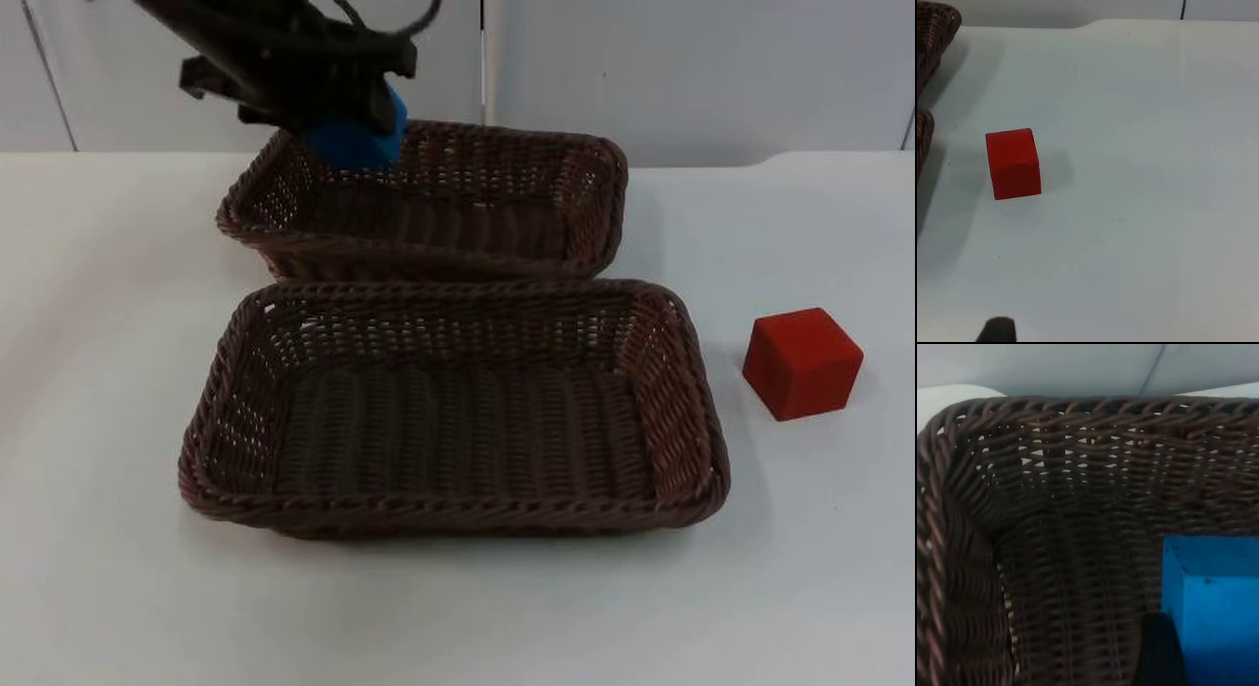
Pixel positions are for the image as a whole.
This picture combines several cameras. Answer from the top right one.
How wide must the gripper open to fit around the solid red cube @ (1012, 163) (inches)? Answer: Width-wise, the solid red cube @ (1012, 163) comes in at 1.9 inches.
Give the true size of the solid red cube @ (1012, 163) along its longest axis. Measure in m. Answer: Lengthwise, the solid red cube @ (1012, 163) comes in at around 0.067 meters.
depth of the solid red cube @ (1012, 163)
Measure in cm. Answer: From where the picture was taken, the solid red cube @ (1012, 163) is about 47.8 centimeters away.
